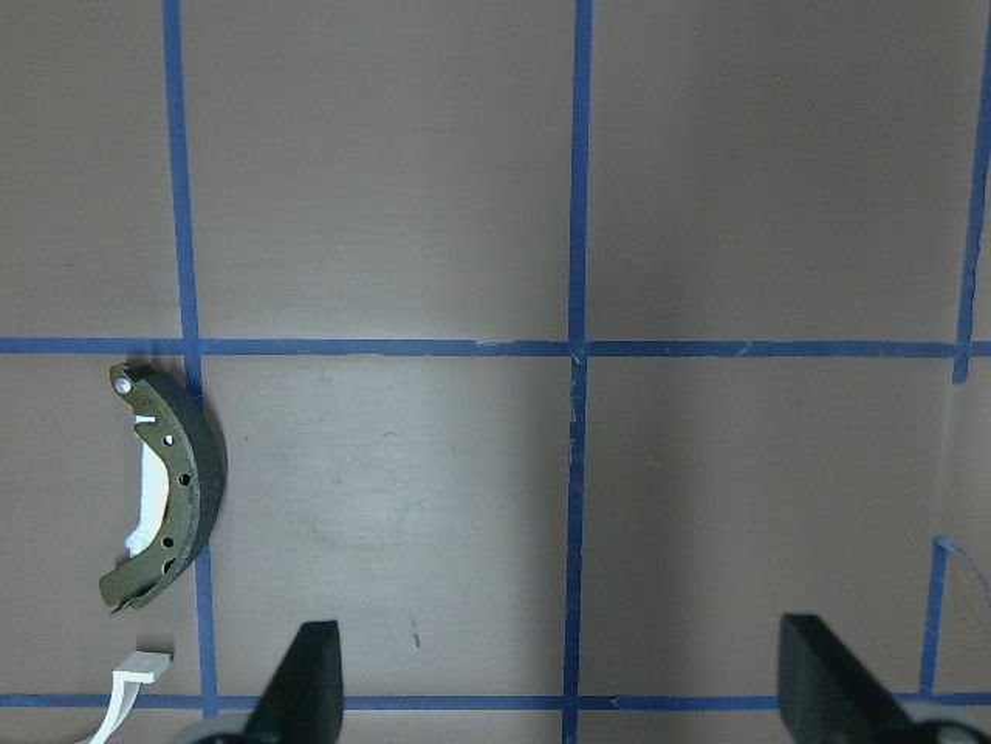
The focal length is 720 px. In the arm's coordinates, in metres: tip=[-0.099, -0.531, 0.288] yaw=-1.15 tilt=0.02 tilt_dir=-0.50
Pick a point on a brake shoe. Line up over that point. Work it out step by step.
Brake shoe: at (171, 495)
Spot straight below the gripper: (514, 420)
Error right in the picture ~ -0.212 m
Error up in the picture ~ -0.038 m
Picture right, in the arm's axes = (cos(yaw), sin(yaw)) = (cos(-1.15), sin(-1.15)) = (0.408, -0.913)
Picture up, in the arm's axes = (-sin(yaw), cos(yaw)) = (0.913, 0.408)
Move = error right * picture right + error up * picture up = -0.212 * (0.408, -0.913) + (-0.038) * (0.913, 0.408) = (-0.121, 0.178) m
Target = tip + move = (-0.099, -0.531) + (-0.121, 0.178) = (-0.220, -0.353) m
Distance to move = sqrt((-0.121)**2 + 0.178**2) = 0.215 m
Lined up before moving (within 0.02 m)? 0.215 >= 0.02, so no
